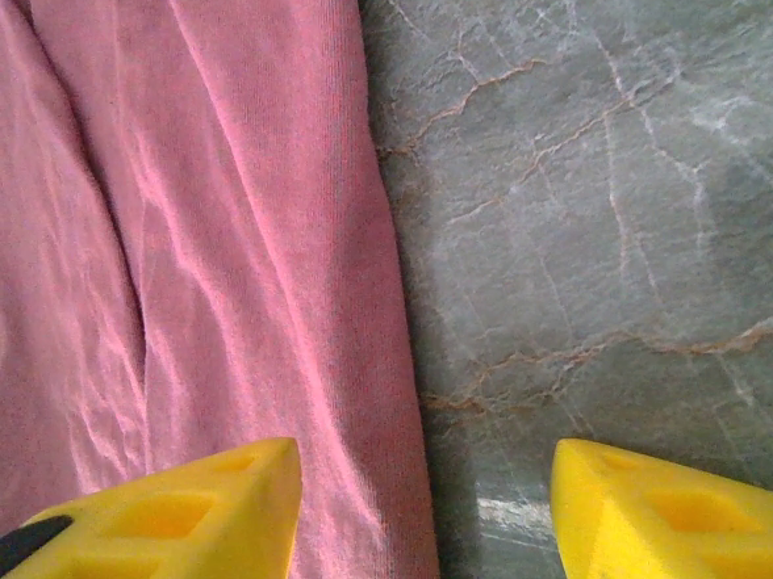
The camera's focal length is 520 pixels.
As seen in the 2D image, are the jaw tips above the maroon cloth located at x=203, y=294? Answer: no
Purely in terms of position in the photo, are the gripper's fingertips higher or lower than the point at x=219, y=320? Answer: lower
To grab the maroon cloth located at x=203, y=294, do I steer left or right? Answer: left
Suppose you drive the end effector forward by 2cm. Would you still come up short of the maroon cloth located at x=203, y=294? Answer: yes
